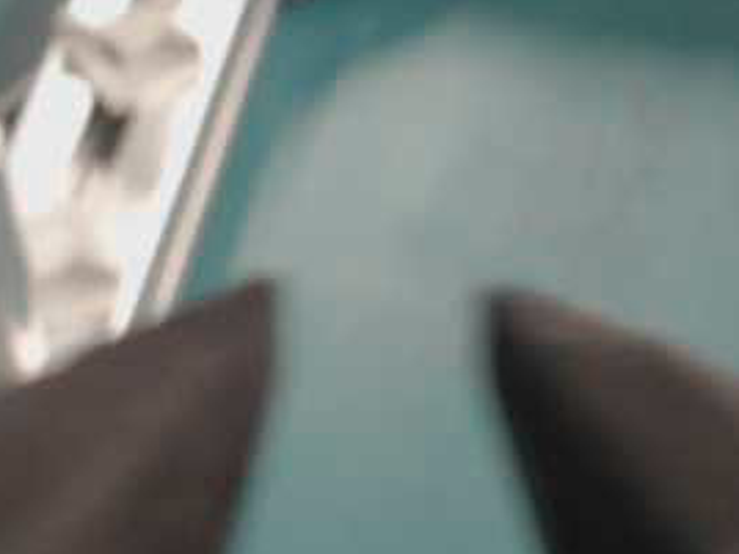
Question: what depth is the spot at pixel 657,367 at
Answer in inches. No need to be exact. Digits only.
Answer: 5

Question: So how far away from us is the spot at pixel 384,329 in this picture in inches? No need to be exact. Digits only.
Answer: 12

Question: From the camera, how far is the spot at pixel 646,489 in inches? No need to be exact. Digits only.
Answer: 4

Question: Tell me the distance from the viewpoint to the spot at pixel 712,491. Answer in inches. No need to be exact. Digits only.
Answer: 4

